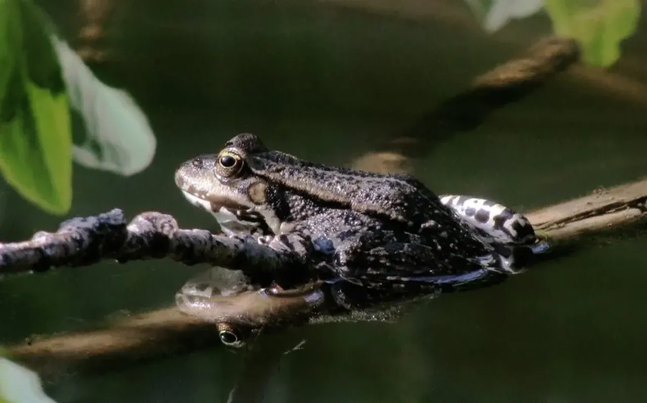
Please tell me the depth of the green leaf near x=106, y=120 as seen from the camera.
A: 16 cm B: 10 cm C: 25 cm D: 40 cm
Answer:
A
